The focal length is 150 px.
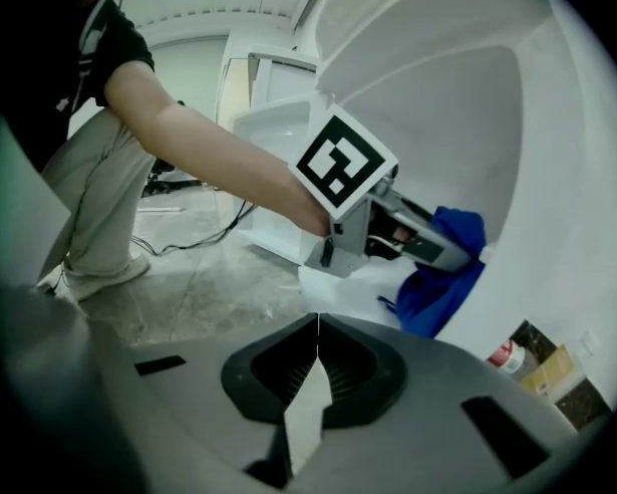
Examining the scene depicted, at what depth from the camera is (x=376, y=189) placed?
0.351 feet

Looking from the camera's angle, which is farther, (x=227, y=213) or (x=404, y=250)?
(x=227, y=213)

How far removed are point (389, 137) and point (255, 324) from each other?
1.392ft

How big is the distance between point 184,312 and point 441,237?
420 millimetres

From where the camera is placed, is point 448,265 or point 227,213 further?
point 227,213

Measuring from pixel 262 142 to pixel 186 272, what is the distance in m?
0.40

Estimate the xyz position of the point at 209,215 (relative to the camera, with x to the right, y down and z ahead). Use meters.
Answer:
(-0.552, -0.172, 0.751)

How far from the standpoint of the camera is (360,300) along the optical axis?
0.25 m

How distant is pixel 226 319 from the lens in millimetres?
258

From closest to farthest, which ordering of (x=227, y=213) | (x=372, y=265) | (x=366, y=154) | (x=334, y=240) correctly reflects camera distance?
(x=366, y=154) < (x=334, y=240) < (x=372, y=265) < (x=227, y=213)

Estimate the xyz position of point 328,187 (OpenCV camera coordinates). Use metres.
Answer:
(0.015, -0.046, 0.110)

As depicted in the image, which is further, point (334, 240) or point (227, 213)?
point (227, 213)

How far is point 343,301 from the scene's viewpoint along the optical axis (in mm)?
251

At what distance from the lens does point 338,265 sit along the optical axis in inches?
6.95

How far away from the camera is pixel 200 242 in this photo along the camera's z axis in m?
0.49

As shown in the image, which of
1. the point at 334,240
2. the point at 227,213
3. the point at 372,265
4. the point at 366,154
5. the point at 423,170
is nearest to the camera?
the point at 366,154

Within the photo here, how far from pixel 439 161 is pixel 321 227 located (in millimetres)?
246

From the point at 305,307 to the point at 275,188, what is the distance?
0.24 metres

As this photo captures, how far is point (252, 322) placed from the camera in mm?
261

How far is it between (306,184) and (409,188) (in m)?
0.26

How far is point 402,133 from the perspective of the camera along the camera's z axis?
0.21 m

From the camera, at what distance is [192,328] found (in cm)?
22.5

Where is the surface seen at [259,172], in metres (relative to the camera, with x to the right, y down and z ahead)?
(-0.054, -0.080, 0.149)
